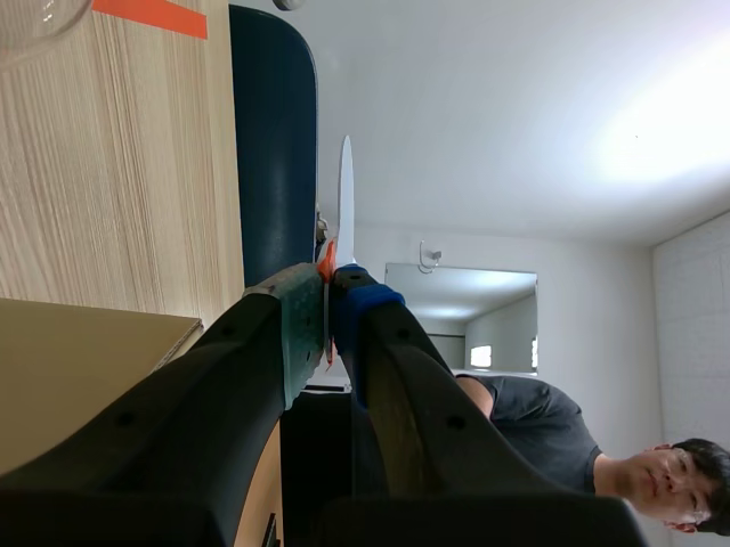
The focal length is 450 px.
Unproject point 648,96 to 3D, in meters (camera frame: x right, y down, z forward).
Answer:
(0.814, -0.515, 1.297)

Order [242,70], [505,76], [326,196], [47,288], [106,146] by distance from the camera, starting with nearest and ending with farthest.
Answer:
[47,288] → [106,146] → [242,70] → [505,76] → [326,196]

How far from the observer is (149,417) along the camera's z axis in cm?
6.4

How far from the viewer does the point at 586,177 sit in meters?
1.799

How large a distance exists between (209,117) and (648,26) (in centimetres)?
113.0

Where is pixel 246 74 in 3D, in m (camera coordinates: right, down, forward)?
(-0.141, -0.221, 0.499)

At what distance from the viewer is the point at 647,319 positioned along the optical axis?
2409 millimetres

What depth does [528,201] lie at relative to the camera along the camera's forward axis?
82.24 inches

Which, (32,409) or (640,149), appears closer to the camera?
(32,409)

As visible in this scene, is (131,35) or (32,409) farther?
(131,35)

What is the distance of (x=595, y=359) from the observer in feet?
7.860

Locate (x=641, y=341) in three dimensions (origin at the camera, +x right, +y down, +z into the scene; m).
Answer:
(1.458, 0.381, 2.390)

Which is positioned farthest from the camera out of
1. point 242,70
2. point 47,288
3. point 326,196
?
point 326,196

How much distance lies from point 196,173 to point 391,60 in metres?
1.017

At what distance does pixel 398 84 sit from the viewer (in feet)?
4.466

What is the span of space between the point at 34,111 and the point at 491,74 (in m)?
1.274

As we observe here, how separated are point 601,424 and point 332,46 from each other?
2.235m

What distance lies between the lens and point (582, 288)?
2480mm

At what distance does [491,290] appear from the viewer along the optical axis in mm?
2781

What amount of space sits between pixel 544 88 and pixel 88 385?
1.440 meters

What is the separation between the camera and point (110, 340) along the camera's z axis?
164mm

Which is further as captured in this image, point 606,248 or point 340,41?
point 606,248

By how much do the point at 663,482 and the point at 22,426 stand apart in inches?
44.83
